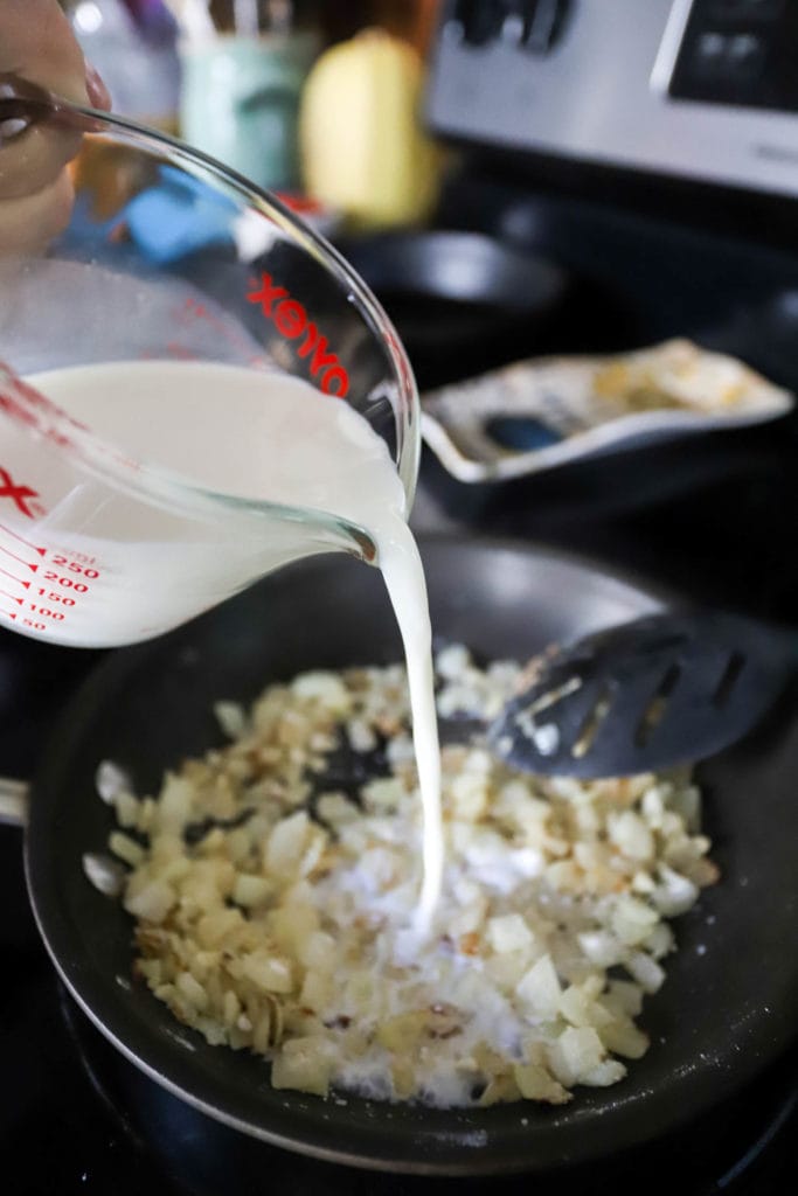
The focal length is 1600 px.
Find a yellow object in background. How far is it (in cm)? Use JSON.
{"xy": [368, 132], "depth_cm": 132.9}
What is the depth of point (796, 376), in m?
1.134
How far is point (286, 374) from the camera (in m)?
0.815
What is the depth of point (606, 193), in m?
1.203
